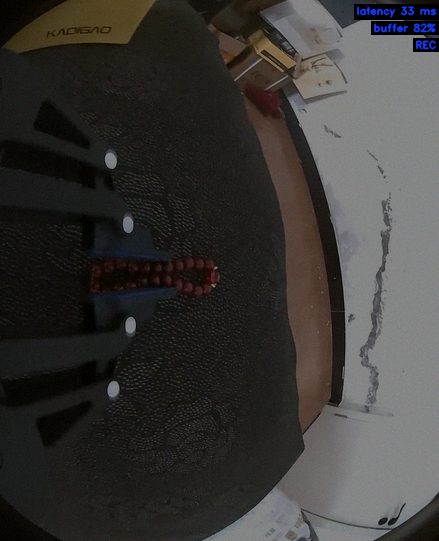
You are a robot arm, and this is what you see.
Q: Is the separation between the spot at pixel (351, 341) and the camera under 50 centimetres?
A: No.
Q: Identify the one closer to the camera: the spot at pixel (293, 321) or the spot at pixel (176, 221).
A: The spot at pixel (176, 221).
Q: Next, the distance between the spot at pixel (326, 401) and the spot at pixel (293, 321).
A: 93.8 centimetres.
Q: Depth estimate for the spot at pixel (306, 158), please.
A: 114.7 centimetres.
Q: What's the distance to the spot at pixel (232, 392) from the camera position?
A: 14.9 centimetres.
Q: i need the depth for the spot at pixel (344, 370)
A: 118.5 centimetres.
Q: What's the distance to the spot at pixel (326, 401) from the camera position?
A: 124.1 centimetres.
